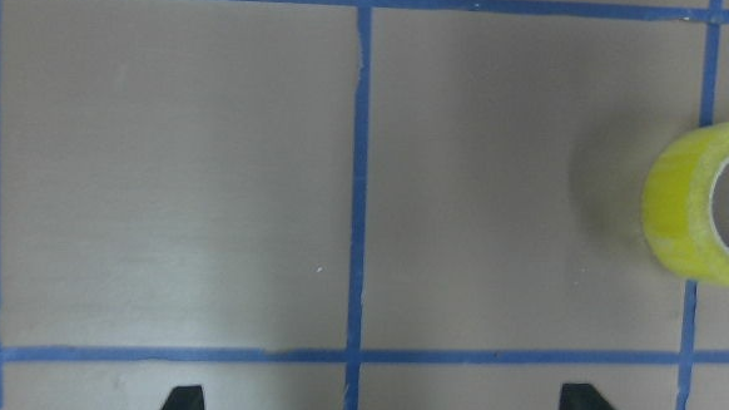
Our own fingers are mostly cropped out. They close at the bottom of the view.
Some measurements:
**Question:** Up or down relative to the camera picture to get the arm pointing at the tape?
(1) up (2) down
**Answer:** 1

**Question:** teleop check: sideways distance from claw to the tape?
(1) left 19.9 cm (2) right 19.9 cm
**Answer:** 2

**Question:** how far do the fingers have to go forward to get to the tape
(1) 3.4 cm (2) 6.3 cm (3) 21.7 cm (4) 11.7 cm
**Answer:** 3

